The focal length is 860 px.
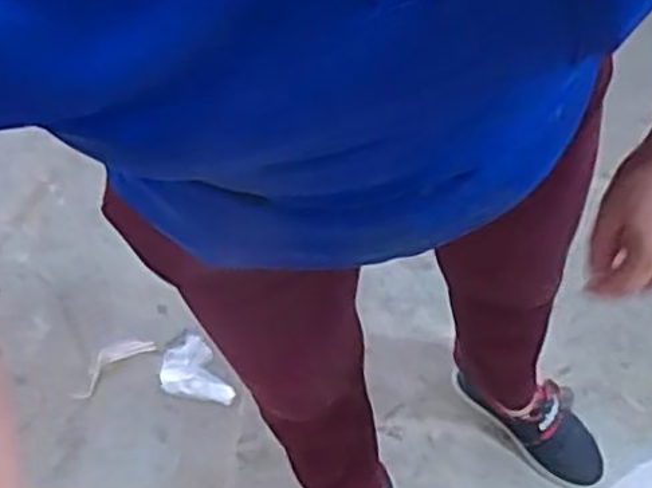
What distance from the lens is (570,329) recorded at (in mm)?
1343

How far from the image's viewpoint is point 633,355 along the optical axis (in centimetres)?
131.4

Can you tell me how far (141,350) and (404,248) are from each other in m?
0.932

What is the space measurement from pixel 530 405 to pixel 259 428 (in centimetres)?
39.5

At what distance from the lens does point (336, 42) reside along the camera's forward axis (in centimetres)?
28.4

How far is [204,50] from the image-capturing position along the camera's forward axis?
0.886 ft

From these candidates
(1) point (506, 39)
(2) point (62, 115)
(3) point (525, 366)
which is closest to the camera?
(2) point (62, 115)

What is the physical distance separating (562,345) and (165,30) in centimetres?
117.4

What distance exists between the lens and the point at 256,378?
789 millimetres

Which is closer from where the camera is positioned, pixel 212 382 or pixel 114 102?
pixel 114 102

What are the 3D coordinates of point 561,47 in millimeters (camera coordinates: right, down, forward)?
(84, -70, 307)

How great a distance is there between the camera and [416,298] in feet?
4.642

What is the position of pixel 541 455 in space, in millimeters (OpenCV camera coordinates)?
(306, 300, 1225)

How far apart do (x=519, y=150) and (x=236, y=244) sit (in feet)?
0.560

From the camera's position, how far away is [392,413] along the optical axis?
129.0 centimetres

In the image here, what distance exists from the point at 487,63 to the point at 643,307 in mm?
1124

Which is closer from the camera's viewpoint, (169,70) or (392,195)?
(169,70)

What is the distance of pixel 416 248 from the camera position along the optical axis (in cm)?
53.4

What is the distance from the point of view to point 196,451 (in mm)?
1276

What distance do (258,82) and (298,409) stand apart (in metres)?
0.566

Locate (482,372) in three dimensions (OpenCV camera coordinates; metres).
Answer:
(0.201, 0.165, 1.108)

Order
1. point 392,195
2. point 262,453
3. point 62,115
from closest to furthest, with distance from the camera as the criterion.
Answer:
point 62,115
point 392,195
point 262,453

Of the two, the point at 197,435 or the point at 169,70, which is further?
the point at 197,435
